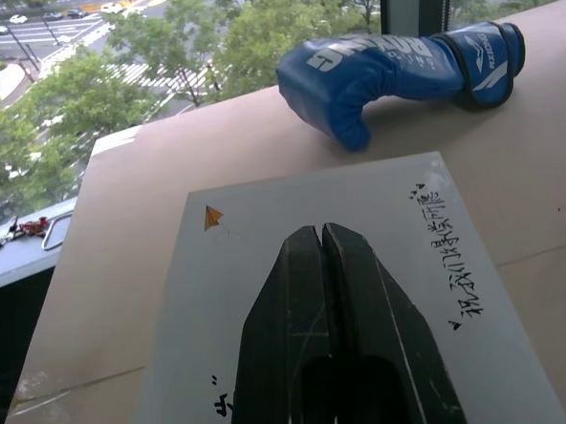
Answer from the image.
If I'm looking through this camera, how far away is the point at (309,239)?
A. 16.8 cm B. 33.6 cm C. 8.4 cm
C

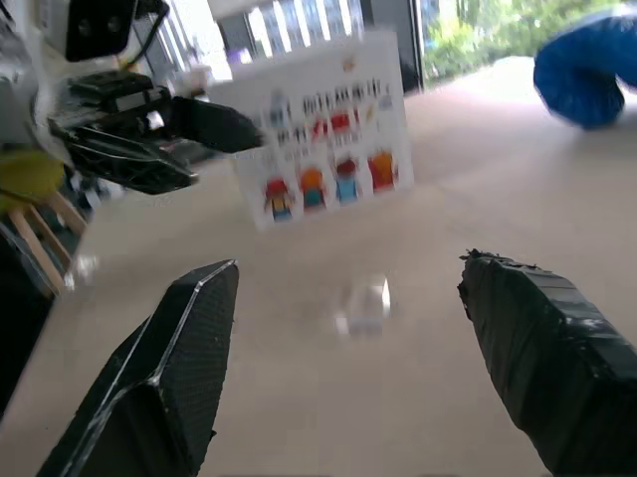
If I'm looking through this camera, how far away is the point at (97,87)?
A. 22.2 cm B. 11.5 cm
A

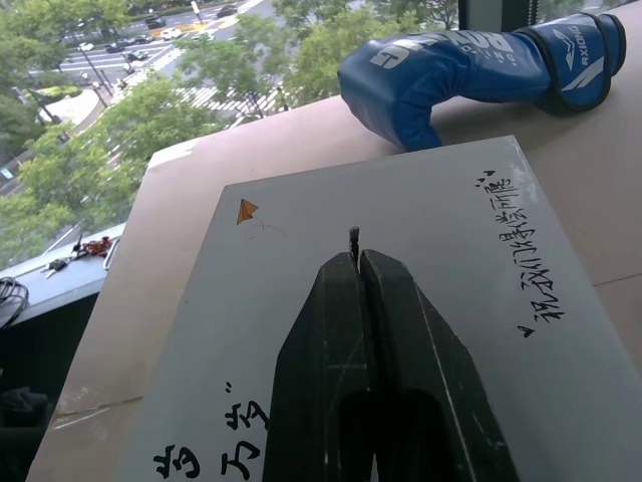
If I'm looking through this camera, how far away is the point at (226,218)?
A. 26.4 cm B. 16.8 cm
B

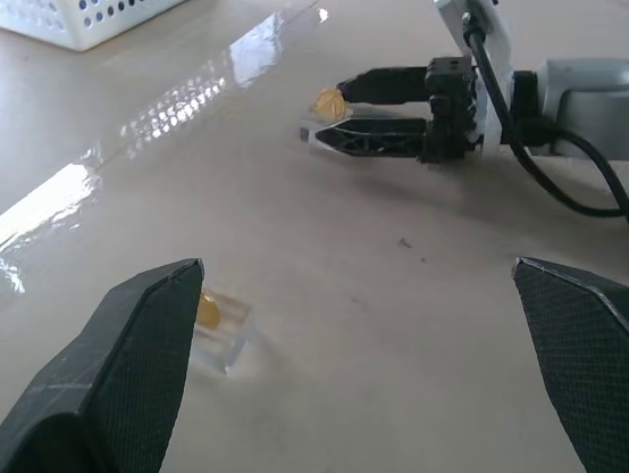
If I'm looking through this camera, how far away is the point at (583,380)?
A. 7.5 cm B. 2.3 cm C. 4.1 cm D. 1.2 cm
A

